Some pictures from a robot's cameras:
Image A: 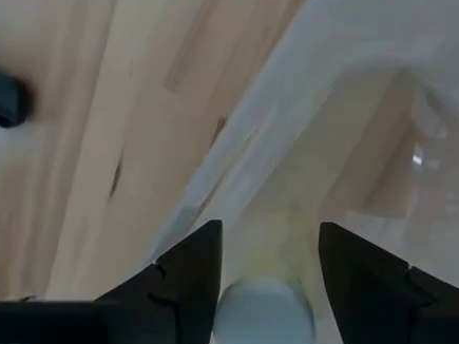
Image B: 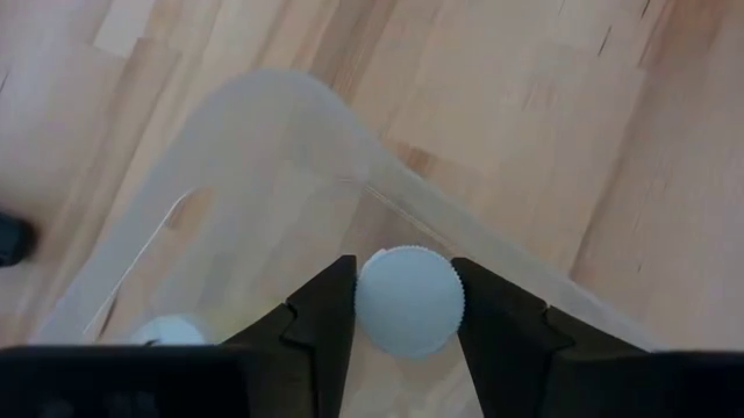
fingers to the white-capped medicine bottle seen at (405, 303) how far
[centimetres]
1.6 cm
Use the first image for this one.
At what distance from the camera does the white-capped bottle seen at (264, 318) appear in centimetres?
8.6 cm
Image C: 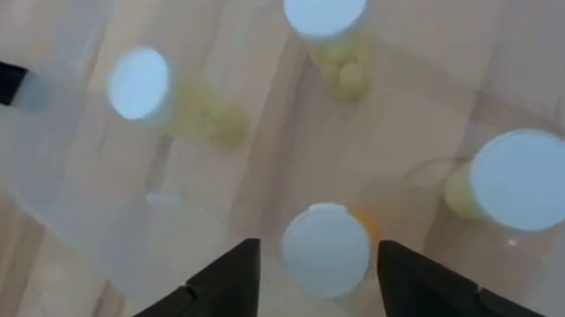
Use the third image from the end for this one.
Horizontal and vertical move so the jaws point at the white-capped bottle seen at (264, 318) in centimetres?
left: 0.5 cm / down: 0.6 cm
